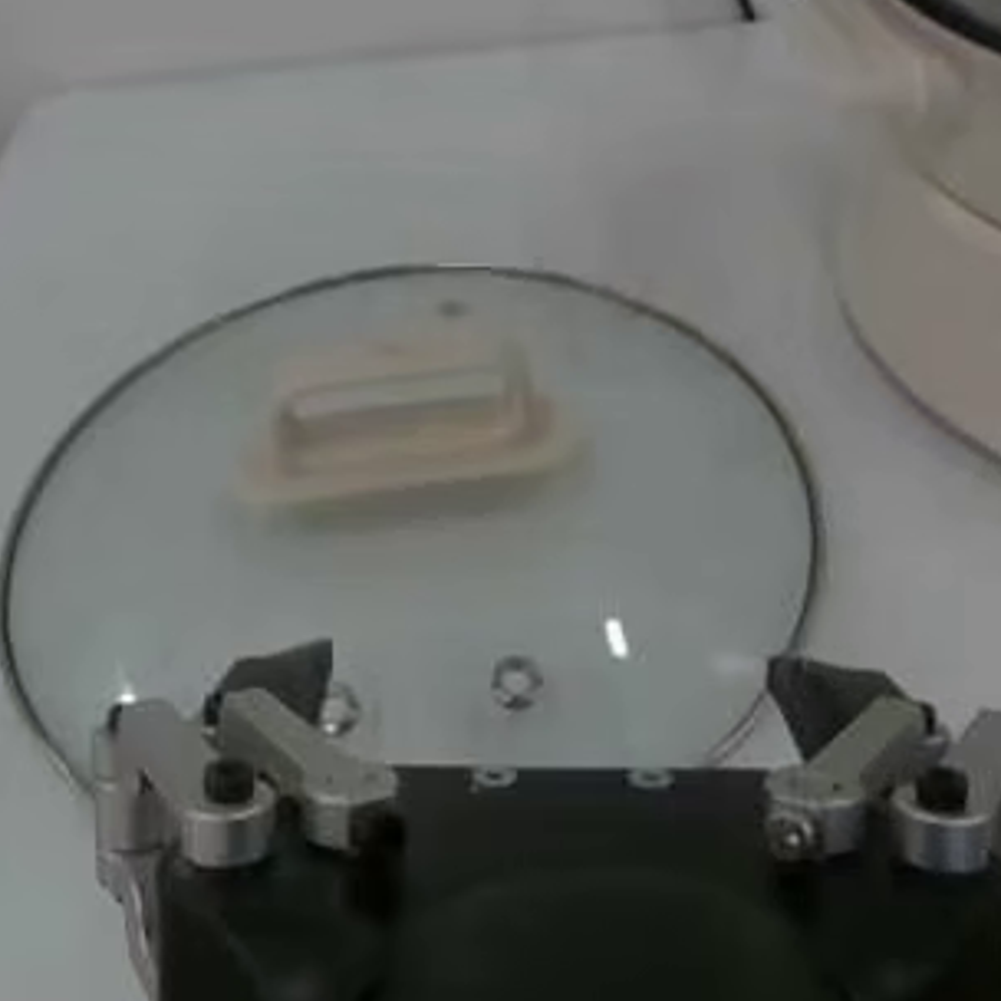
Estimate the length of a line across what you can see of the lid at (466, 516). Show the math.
Actual size ≈ 27.4 cm
Endpoints: (13, 522), (813, 513)
Apparent size = √((813 − 13)² + (522 − 513)²) = 800 px
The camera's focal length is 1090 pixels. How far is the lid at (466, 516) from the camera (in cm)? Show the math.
Distance = focal length × actual size / apparent size = 1090 × 27.4 / 800 = 37.3 cm
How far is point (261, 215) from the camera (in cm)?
52.9
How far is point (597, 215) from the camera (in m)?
0.515
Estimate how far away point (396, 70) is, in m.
0.640
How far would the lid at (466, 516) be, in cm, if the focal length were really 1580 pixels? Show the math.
Distance = focal length × actual size / apparent size = 1580 × 27.4 / 800 = 54.1 cm
